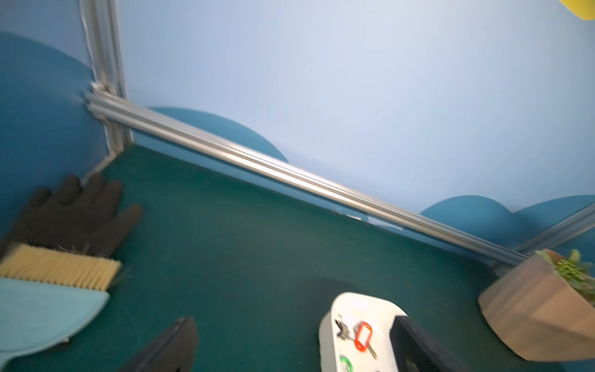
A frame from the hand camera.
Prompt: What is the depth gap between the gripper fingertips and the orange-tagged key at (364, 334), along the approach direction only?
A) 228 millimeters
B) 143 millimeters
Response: B

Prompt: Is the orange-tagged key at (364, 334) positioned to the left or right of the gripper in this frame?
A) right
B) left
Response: A

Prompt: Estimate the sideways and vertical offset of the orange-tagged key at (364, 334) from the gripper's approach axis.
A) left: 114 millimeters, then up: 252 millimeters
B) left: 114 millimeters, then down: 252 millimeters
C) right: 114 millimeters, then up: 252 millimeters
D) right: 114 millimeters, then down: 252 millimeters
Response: D

